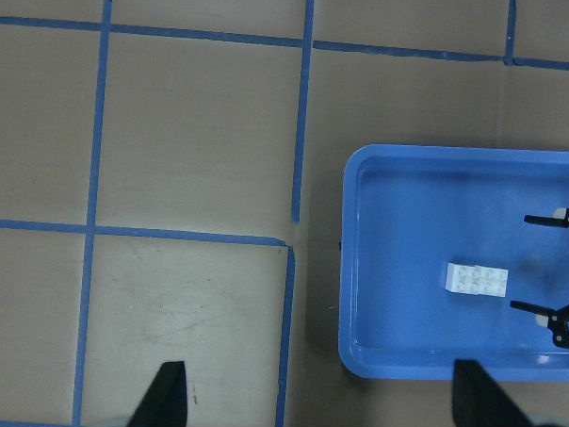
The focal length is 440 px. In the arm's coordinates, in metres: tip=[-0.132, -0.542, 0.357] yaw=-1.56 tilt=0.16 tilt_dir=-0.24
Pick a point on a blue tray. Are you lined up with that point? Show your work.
Blue tray: pixel (427, 206)
Where the gripper would land: (289, 268)
Error right in the image ≈ 0.168 m
Error up in the image ≈ 0.072 m
Image right, in the arm's axes = (cos(yaw), sin(yaw)) = (cos(-1.56), sin(-1.56)) = (0.011, -1.000)
Image up, in the arm's axes = (-sin(yaw), cos(yaw)) = (1.000, 0.011)
Move = error right × image right + error up × image up = 0.168 × (0.011, -1.000) + 0.072 × (1.000, 0.011) = (0.074, -0.167) m
Goal = tip + move = (-0.132, -0.542) + (0.074, -0.167) = (-0.058, -0.709) m
Length of the move = √(0.074² + (-0.167)²) = 0.183 m
Lined up (within 0.02 m)? 0.183 ≥ 0.02, so no
